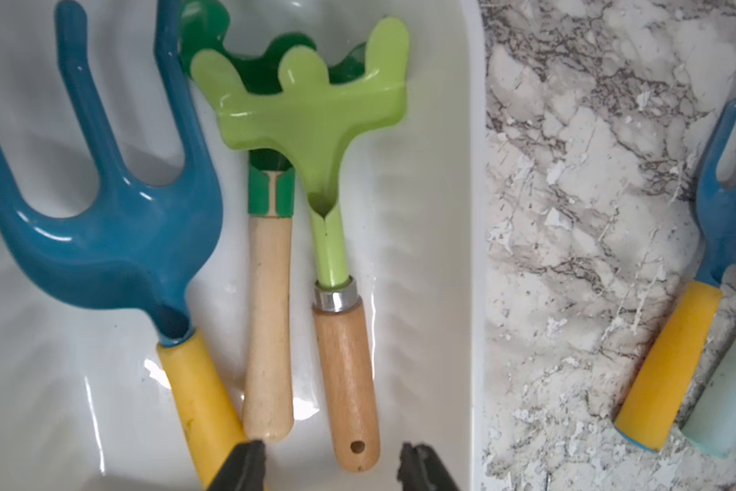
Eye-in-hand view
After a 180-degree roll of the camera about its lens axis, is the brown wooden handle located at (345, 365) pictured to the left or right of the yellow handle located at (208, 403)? Left
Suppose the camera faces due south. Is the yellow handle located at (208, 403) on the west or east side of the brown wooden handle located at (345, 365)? East
